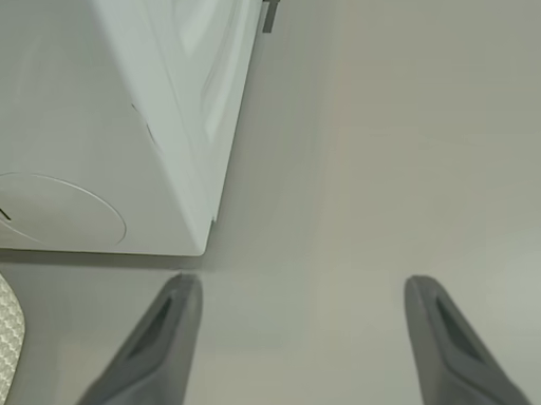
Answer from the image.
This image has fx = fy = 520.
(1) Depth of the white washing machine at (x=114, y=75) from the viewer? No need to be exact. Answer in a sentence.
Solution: The depth is 28 cm.
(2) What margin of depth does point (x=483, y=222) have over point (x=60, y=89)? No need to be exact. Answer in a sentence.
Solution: The gap is 18 cm.
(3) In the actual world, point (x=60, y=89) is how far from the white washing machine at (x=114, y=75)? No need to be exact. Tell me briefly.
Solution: Around 3 cm, point to point.
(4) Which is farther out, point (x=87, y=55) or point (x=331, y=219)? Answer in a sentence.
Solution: Point (x=331, y=219) is further.
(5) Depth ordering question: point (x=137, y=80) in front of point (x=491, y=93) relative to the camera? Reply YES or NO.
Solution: YES
